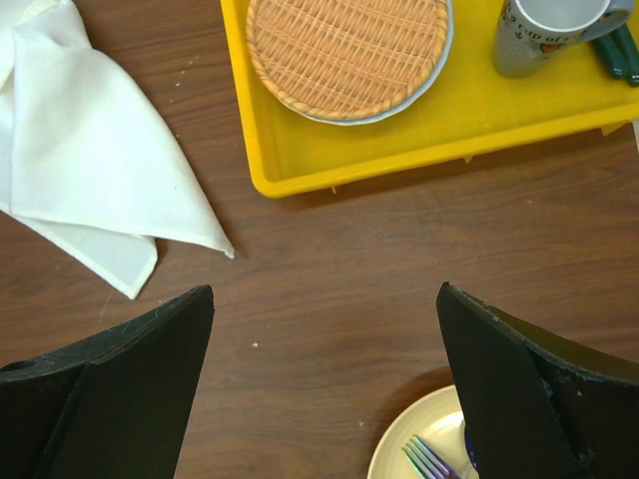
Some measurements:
Q1. Depth estimate for the off-white cloth napkin at (96,175), please.
A1. Roughly 38.8cm.

Q2. What depth would a depth sensor at the camera report for the handle at (611,17)?
A2. It's 31.4cm away.

Q3. How far are the pincers' tips from the fork at (429,464)?
A3. Distance is 26.5cm.

Q4. Please say if the handle at (611,17) is on the left or right of the tool.
A4. Looks like right.

